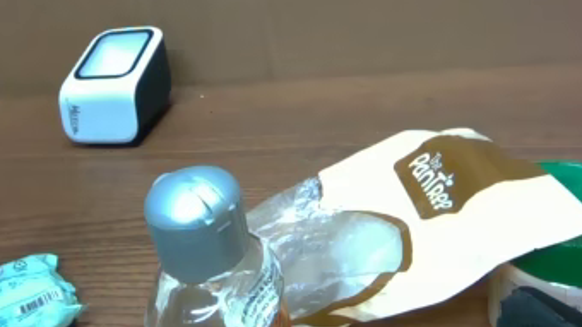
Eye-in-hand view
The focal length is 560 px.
The white barcode scanner at (115, 88) is roughly 115 mm across.
The nearer to the camera, of the bottle at (218, 317) and the tan pouch at (432, 208), is the bottle.
The estimated depth of the white barcode scanner at (115, 88) from the camera is 548 mm.
